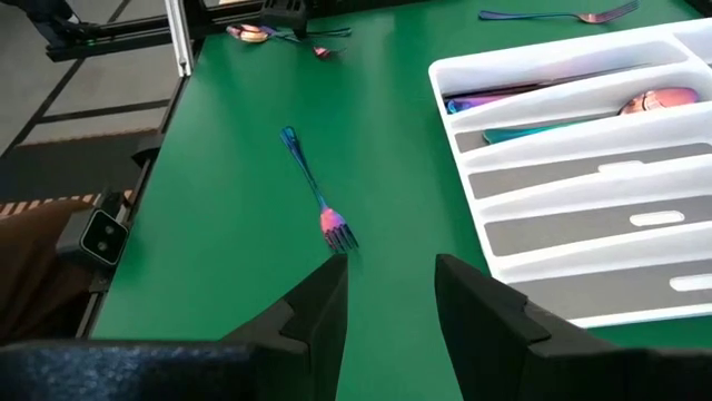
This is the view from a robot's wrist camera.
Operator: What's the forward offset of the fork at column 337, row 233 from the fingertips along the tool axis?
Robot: 0.203 m.
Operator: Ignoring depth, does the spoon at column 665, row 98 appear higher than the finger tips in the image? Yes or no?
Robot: Yes.
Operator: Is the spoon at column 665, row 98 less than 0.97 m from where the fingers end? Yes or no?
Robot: Yes.
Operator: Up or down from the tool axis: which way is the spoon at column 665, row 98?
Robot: Up.
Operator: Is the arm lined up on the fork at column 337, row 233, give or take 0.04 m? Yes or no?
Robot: No.
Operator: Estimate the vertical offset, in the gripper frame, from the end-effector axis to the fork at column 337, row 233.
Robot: 0.087 m down.
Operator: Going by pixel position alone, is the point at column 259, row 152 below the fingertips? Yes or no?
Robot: No.
